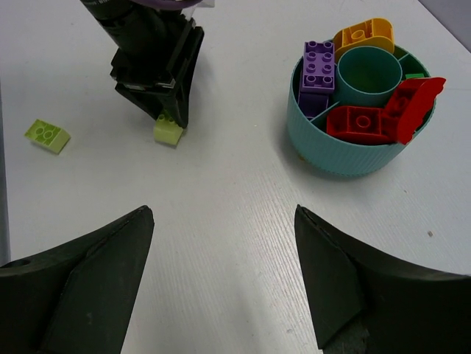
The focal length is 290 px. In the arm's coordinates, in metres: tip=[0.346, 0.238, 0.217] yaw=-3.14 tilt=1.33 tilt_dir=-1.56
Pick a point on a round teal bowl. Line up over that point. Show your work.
Round teal bowl: pixel (333, 155)
Spot straight below the gripper: (237, 271)
Offset right in the picture ~ 0.103 m
Offset up in the picture ~ 0.108 m
Picture right, in the arm's axes = (cos(yaw), sin(yaw)) = (cos(-3.14), sin(-3.14)) = (-1.000, -0.002)
Picture up, in the arm's axes = (-sin(yaw), cos(yaw)) = (0.002, -1.000)
Move = offset right * picture right + offset up * picture up = 0.103 * (-1.000, -0.002) + 0.108 * (0.002, -1.000) = (-0.103, -0.108) m
Target = tip + move = (0.346, 0.238) + (-0.103, -0.108) = (0.243, 0.130) m
Length of the move = sqrt((-0.103)**2 + (-0.108)**2) = 0.149 m
Lined up before moving (within 0.02 m)? 0.149 >= 0.02, so no
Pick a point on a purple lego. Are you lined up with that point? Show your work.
Purple lego: pixel (318, 77)
Spot straight below the gripper: (237, 271)
Offset right in the picture ~ 0.085 m
Offset up in the picture ~ 0.171 m
Picture right, in the arm's axes = (cos(yaw), sin(yaw)) = (cos(-3.14), sin(-3.14)) = (-1.000, -0.002)
Picture up, in the arm's axes = (-sin(yaw), cos(yaw)) = (0.002, -1.000)
Move = offset right * picture right + offset up * picture up = 0.085 * (-1.000, -0.002) + 0.171 * (0.002, -1.000) = (-0.085, -0.171) m
Target = tip + move = (0.346, 0.238) + (-0.085, -0.171) = (0.261, 0.067) m
Length of the move = sqrt((-0.085)**2 + (-0.171)**2) = 0.191 m
Lined up (within 0.02 m)? 0.191 >= 0.02, so no
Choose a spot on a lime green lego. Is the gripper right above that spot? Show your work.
Lime green lego: pixel (45, 134)
Spot straight below the gripper: (237, 271)
Offset right in the picture ~ -0.269 m
Offset up in the picture ~ 0.178 m
Picture right, in the arm's axes = (cos(yaw), sin(yaw)) = (cos(-3.14), sin(-3.14)) = (-1.000, -0.002)
Picture up, in the arm's axes = (-sin(yaw), cos(yaw)) = (0.002, -1.000)
Move = offset right * picture right + offset up * picture up = -0.269 * (-1.000, -0.002) + 0.178 * (0.002, -1.000) = (0.269, -0.177) m
Target = tip + move = (0.346, 0.238) + (0.269, -0.177) = (0.615, 0.061) m
Length of the move = sqrt(0.269**2 + (-0.177)**2) = 0.322 m
Lined up (within 0.02 m)? 0.322 >= 0.02, so no
